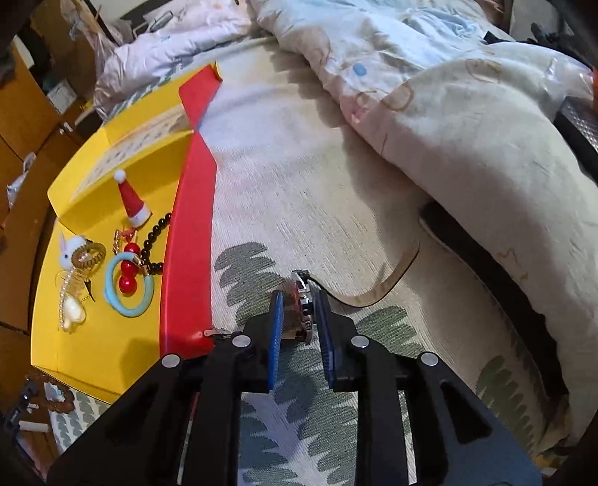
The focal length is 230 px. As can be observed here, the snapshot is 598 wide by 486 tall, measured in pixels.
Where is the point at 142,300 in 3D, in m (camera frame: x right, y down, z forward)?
(-0.136, 0.053, 0.168)

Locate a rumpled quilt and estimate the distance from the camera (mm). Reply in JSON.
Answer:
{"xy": [467, 131], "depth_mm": 114}

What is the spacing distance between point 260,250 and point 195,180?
8.6 cm

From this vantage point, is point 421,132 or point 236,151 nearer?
point 421,132

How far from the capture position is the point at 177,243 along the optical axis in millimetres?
141

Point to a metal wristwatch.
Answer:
[301, 303]

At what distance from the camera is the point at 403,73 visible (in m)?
0.184

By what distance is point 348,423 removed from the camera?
117 millimetres

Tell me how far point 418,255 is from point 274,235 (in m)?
0.123

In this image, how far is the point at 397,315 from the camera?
0.149 meters

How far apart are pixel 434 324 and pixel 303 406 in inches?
4.39

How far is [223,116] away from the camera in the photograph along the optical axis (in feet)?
0.964

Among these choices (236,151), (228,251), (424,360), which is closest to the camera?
(424,360)

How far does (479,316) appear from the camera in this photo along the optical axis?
0.139m

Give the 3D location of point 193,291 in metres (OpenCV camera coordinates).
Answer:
(-0.069, 0.035, 0.146)

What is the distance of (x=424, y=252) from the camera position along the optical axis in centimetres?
17.3

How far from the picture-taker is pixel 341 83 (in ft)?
0.713

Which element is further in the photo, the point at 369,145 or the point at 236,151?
the point at 236,151

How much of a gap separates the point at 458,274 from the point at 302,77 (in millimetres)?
339
